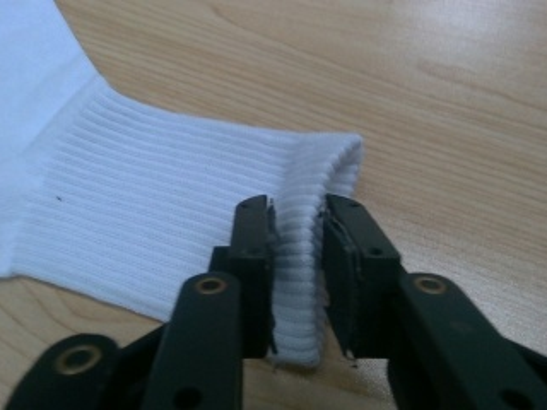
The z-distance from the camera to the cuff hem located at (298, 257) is 3.5 in.
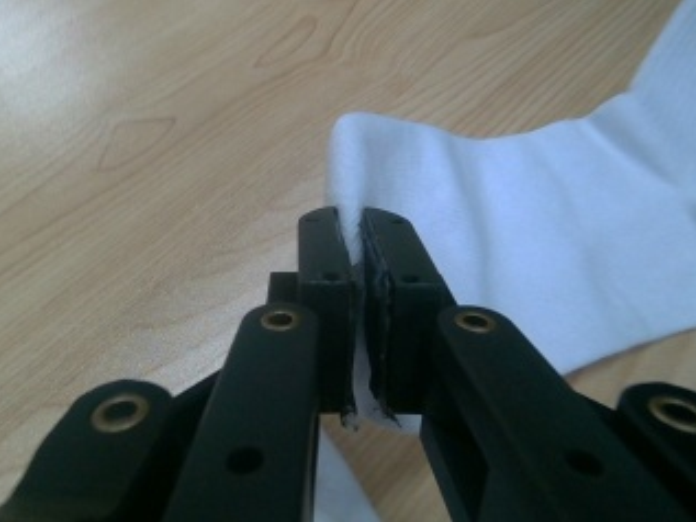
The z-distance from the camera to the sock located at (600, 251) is 6.2 in.
